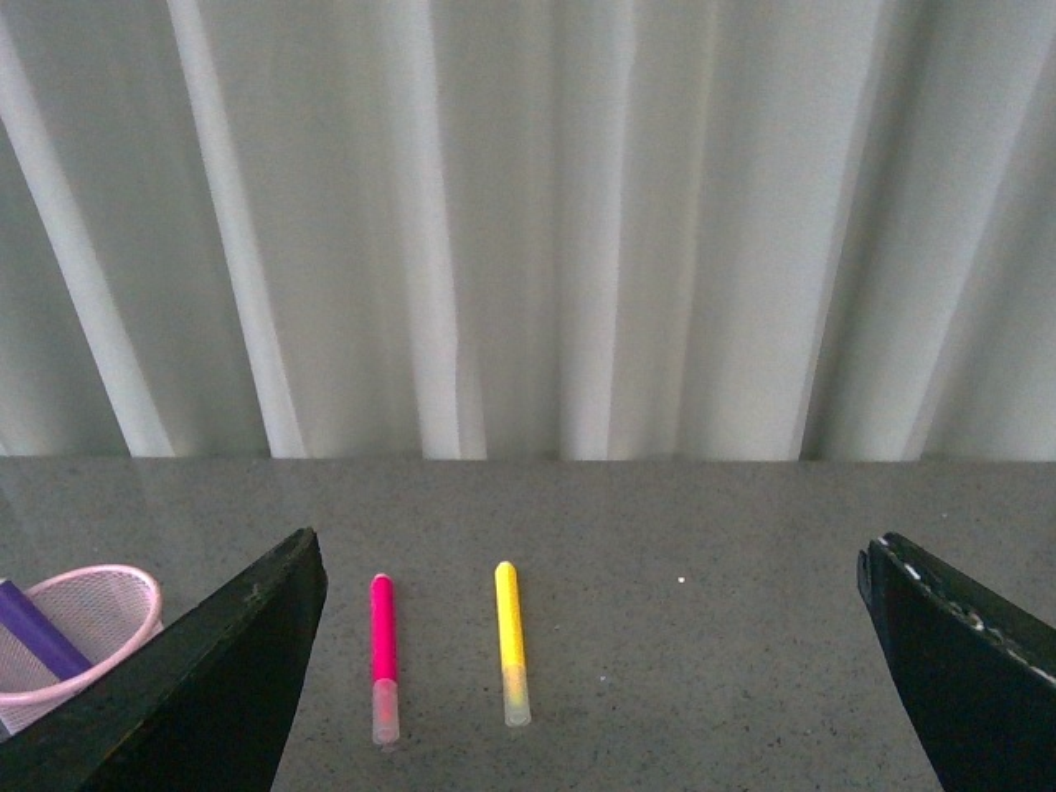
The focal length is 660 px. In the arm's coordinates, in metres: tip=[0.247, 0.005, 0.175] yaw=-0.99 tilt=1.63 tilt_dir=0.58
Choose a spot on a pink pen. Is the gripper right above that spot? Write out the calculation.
Pink pen: pixel (381, 654)
Going straight down, the gripper lands: below the picture
Gap right in the picture ≈ -0.115 m
Gap up in the picture ≈ 0.235 m
Picture right, in the arm's axes = (cos(yaw), sin(yaw)) = (cos(-0.99), sin(-0.99)) = (0.549, -0.836)
Picture up, in the arm's axes = (-sin(yaw), cos(yaw)) = (0.836, 0.549)
Move = gap right × picture right + gap up × picture up = -0.115 × (0.549, -0.836) + 0.235 × (0.836, 0.549) = (0.133, 0.225) m
Goal = tip + move = (0.247, 0.005) + (0.133, 0.225) = (0.380, 0.230) m
Length of the move = √(0.133² + 0.225²) = 0.261 m
Lined up (within 0.02 m)? 0.261 ≥ 0.02, so no
